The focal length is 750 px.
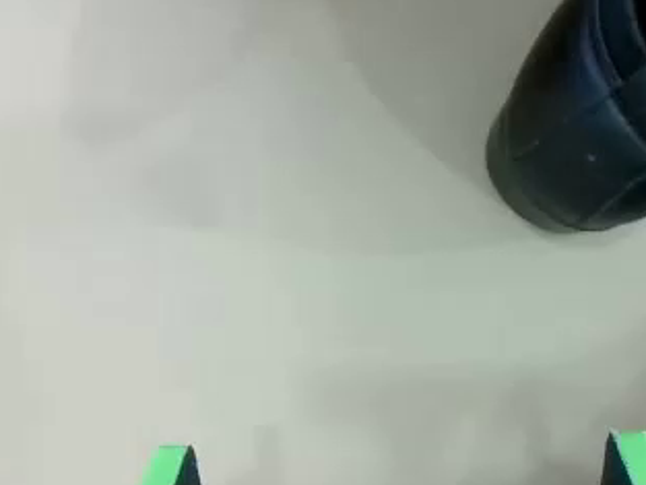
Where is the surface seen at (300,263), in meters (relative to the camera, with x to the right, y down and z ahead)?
(-0.008, 0.007, 0.263)

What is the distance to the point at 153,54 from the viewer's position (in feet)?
0.894

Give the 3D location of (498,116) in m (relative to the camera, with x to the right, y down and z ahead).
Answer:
(0.065, -0.047, 0.272)

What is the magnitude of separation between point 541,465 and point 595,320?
0.058m

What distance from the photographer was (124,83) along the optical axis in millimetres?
270

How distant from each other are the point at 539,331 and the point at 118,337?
151 millimetres

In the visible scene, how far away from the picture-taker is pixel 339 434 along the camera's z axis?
0.255 meters

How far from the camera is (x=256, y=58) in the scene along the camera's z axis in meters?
0.274

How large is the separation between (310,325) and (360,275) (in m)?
0.025

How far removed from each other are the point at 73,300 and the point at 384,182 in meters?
0.120

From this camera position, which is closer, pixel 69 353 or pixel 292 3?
pixel 69 353

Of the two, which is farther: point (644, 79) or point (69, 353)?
point (69, 353)

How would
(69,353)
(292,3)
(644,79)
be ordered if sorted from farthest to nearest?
(292,3) → (69,353) → (644,79)

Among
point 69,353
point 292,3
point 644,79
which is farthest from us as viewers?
point 292,3

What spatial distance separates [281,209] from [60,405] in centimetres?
10.6

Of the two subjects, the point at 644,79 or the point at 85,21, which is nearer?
the point at 644,79

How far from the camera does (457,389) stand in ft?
0.851

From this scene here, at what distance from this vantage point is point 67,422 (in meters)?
0.250

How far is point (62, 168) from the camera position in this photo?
0.264m

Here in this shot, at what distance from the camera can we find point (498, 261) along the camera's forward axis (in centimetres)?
26.7

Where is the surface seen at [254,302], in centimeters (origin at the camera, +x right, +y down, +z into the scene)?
(-2.4, 2.1, 26.0)

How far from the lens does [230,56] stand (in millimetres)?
274
